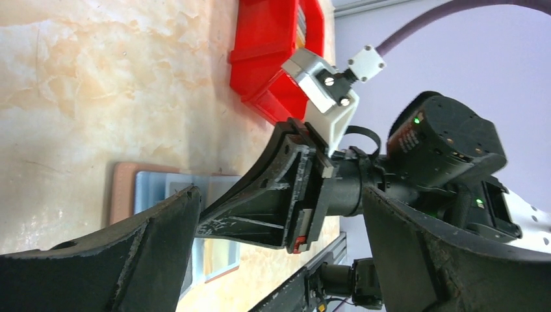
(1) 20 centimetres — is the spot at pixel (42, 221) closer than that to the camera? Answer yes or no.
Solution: yes
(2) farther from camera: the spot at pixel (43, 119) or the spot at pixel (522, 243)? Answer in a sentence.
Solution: The spot at pixel (522, 243) is farther.
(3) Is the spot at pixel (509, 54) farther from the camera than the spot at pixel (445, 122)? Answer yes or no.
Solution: yes
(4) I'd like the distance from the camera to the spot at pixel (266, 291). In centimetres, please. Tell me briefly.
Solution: Estimated at 37.8 centimetres.
